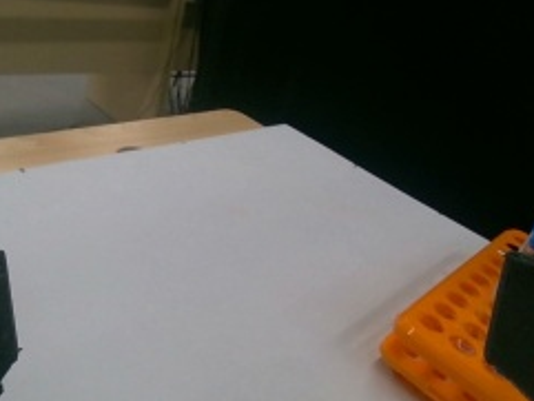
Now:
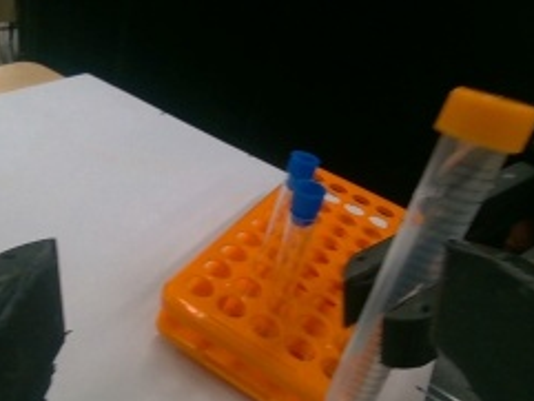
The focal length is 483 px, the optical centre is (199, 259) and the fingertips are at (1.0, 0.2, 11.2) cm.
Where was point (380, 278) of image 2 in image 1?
out of view
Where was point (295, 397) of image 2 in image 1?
out of view
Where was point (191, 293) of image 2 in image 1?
[424, 325]
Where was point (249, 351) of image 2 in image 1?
[481, 384]
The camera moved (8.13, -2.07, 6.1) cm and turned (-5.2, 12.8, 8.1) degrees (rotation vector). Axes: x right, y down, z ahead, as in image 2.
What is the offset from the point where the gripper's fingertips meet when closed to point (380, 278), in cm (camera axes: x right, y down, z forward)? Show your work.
Same point in image 1: out of view, so can't triangulate
Estimated depth ≈ 14.5 cm
Right of the camera = (x - centre x) * depth / focal length = (380 - 199) * 14.5 / 483 = 5.4 cm
Down from the camera = (y - centre y) * depth / focal length = (278 - 259) * 14.5 / 483 = 0.6 cm
From the fingertips = (right, down, depth) - fingertips = (5.4, 0.6, 14.5) - (1.0, 0.2, 11.2) = (4.4, 0.4, 3.3) cm
Between the fingers? no
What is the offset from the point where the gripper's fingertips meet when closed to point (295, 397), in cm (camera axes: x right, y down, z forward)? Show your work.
Same point in image 1: out of view, so can't triangulate
Estimated depth ≈ 26.5 cm
Right of the camera = (x - centre x) * depth / focal length = (295 - 199) * 26.5 / 483 = 5.3 cm
Down from the camera = (y - centre y) * depth / focal length = (397 - 259) * 26.5 / 483 = 7.6 cm
From the fingertips = (right, down, depth) - fingertips = (5.3, 7.6, 26.5) - (1.0, 0.2, 11.2) = (4.3, 7.4, 15.3) cm
Between the fingers? no
